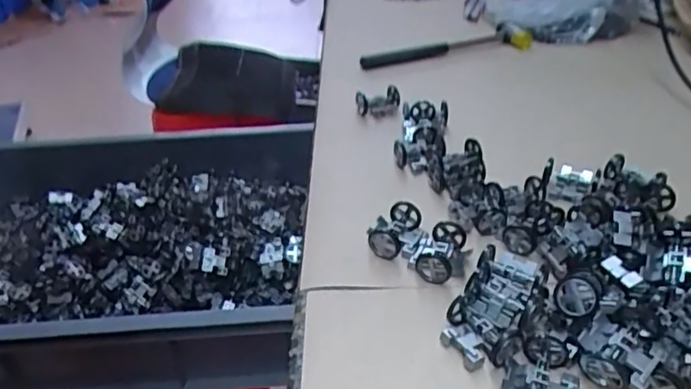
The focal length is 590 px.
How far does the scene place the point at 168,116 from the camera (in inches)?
48.82

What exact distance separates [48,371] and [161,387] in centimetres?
12.6

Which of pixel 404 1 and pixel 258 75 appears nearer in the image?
pixel 404 1

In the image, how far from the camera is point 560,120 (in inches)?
39.22

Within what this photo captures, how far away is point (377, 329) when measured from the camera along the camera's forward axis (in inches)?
16.42

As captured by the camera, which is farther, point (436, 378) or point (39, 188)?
point (39, 188)

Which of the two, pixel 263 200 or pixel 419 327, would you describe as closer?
pixel 419 327

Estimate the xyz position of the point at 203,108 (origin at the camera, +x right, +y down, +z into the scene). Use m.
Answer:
(-0.308, -0.186, 1.274)

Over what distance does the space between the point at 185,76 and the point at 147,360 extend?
2.842ft

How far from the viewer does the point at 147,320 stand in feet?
1.935

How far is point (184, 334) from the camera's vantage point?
1.985 feet

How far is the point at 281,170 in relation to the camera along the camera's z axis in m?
0.938

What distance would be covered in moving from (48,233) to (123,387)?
0.767 feet

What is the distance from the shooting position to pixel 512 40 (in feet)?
2.703

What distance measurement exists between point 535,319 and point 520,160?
0.766 m

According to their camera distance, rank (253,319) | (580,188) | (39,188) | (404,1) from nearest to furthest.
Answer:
(580,188) → (253,319) → (39,188) → (404,1)

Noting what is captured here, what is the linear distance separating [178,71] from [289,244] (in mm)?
815

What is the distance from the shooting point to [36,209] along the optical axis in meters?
0.775

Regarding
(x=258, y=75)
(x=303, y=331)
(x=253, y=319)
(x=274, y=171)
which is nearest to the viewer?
(x=303, y=331)

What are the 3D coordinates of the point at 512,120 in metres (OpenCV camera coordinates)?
(0.291, -0.130, 1.027)

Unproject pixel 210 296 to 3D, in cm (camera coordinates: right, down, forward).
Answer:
(-16.3, 12.3, 70.9)

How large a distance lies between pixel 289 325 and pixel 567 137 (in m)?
0.678

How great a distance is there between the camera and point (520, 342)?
379 mm
